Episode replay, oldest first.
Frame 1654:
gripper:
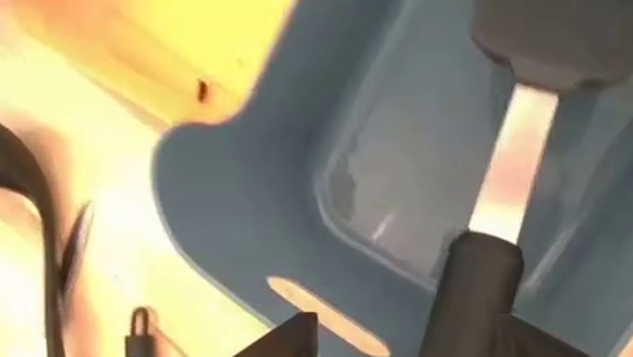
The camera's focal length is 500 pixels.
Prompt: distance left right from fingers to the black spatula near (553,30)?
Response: Right: 57 mm.

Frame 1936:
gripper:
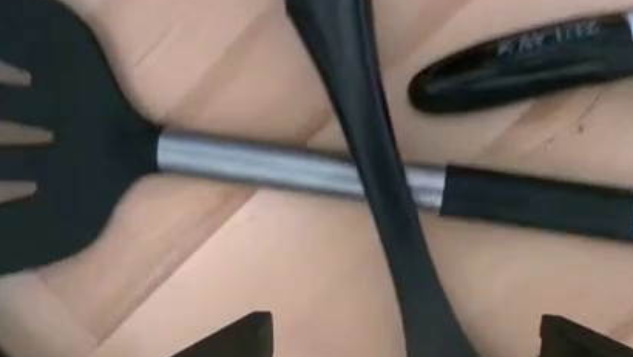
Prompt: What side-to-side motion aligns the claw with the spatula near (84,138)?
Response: Left: 116 mm.

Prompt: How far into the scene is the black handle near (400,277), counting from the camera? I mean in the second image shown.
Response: Approx. 174 mm.

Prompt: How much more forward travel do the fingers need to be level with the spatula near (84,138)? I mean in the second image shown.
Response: Approx. 92 mm.

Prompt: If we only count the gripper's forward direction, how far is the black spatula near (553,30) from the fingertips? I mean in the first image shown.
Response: Approx. 97 mm.

